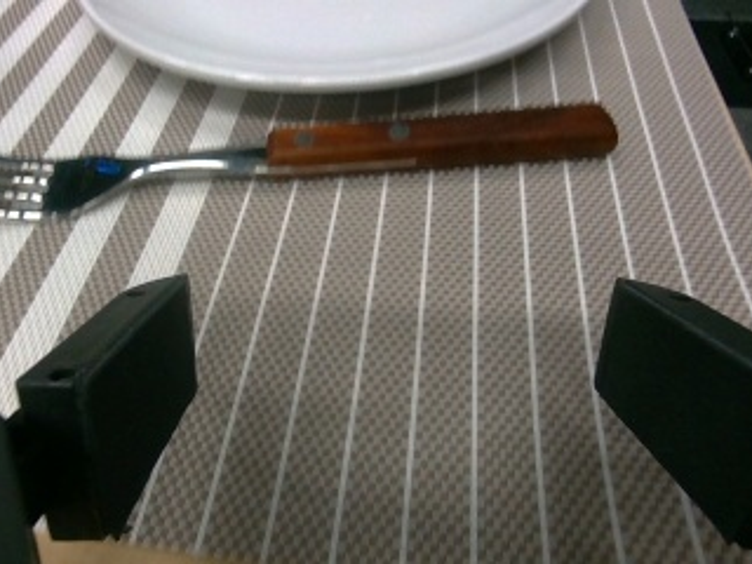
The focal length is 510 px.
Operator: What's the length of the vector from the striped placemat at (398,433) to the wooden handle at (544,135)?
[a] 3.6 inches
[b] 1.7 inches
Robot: [a]
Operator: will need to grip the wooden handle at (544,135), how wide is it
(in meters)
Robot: 0.013 meters
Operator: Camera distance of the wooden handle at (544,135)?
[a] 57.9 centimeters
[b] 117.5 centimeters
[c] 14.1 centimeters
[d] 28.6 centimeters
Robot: [c]
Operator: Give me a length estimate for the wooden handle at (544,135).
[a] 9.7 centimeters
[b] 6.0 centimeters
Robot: [a]
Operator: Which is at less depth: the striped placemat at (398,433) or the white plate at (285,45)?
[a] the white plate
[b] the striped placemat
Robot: [b]
